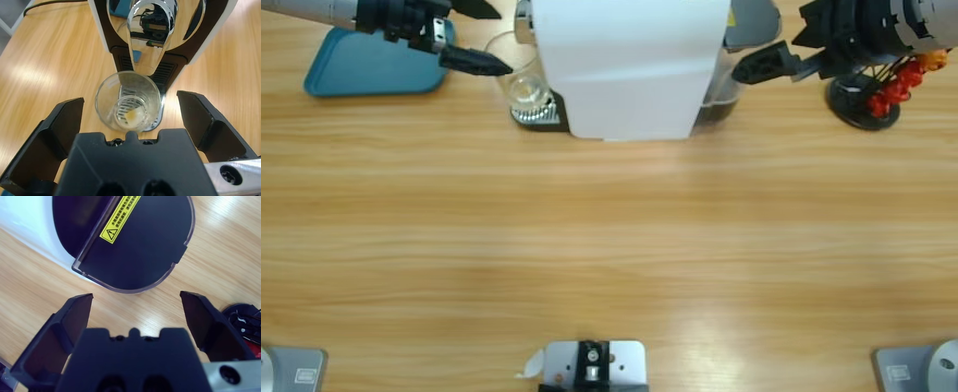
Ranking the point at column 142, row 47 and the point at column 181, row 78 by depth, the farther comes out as the point at column 181, row 78.
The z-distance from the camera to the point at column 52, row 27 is 0.301 metres.
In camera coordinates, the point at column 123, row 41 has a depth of 0.119 metres.
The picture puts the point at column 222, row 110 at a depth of 0.233 metres.
